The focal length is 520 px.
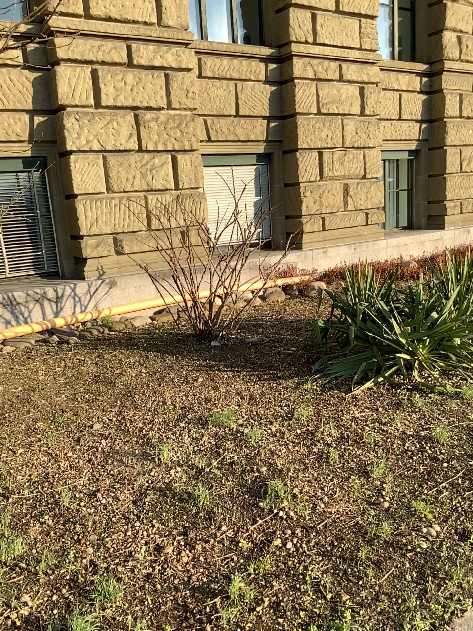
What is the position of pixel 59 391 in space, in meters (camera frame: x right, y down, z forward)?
(-1.32, 0.63, 3.92)

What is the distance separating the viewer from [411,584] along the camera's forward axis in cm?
198

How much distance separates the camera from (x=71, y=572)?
2.10m

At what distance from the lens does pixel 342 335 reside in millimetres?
4496

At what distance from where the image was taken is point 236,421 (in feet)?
11.2

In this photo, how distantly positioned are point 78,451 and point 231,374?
1.49 meters

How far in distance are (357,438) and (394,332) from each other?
1333 millimetres

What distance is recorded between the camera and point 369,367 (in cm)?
408

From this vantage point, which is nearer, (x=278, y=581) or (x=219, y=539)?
(x=278, y=581)

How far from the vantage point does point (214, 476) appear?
109 inches

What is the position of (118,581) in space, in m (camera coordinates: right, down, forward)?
(-0.46, 1.07, 2.05)

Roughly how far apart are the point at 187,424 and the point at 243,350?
1516 mm

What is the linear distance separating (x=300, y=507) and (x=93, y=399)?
1.92 metres

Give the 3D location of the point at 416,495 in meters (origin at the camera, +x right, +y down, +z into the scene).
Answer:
(0.88, 0.91, 2.55)

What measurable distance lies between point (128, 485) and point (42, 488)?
44 centimetres

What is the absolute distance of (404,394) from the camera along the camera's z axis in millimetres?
3635

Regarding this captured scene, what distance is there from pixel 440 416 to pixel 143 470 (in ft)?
6.12

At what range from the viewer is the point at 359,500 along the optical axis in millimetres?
2521

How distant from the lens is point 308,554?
217cm
